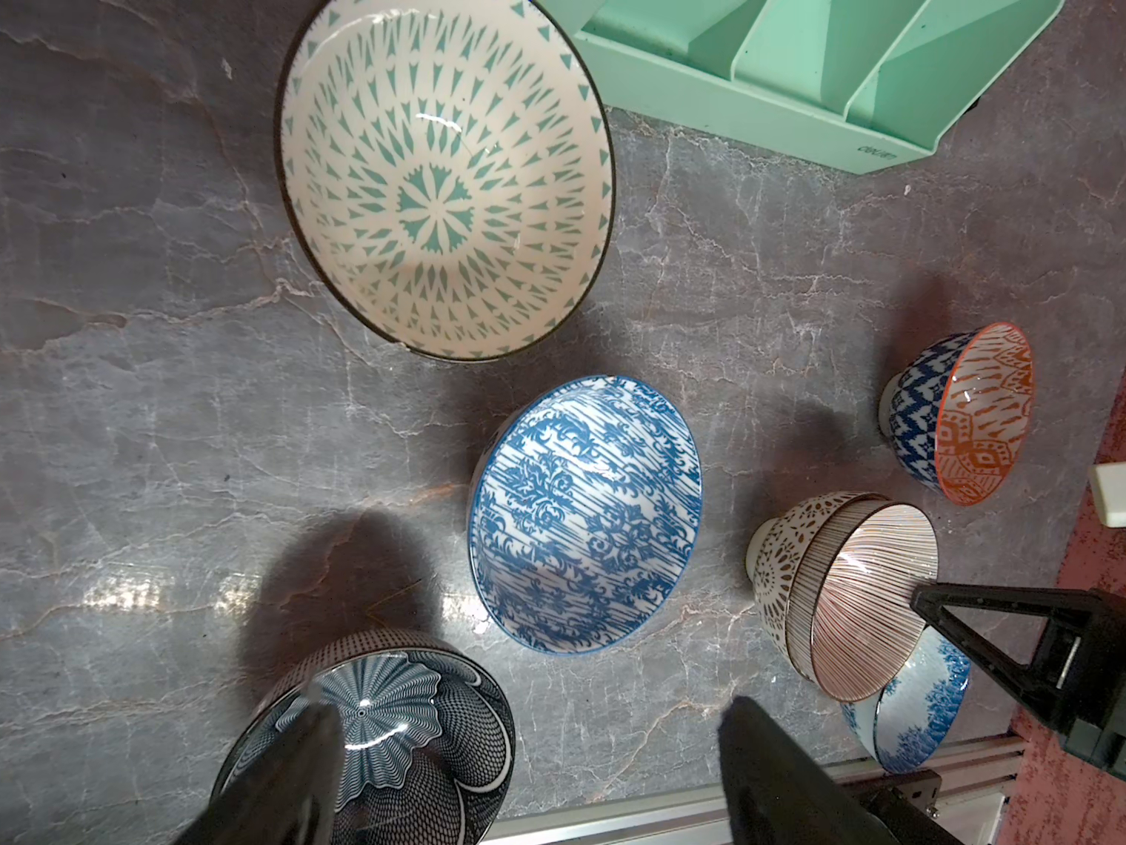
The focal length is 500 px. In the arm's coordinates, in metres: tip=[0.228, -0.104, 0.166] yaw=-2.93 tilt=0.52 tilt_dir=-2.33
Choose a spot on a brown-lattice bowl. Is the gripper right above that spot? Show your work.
Brown-lattice bowl: pixel (774, 561)
Going straight down, the gripper lands at: (386, 498)
Gap right in the picture ≈ 0.210 m
Gap up in the picture ≈ -0.051 m
Picture right, in the arm's axes = (cos(yaw), sin(yaw)) = (cos(-2.93), sin(-2.93)) = (-0.978, -0.210)
Picture up, in the arm's axes = (-sin(yaw), cos(yaw)) = (0.210, -0.978)
Move = gap right × picture right + gap up × picture up = 0.210 × (-0.978, -0.210) + (-0.051) × (0.210, -0.978) = (-0.216, 0.006) m
New position = tip + move = (0.228, -0.104) + (-0.216, 0.006) = (0.012, -0.098) m
Length of the move = √((-0.216)² + 0.006²) = 0.216 m
Lined up (within 0.02 m)? 0.216 ≥ 0.02, so no
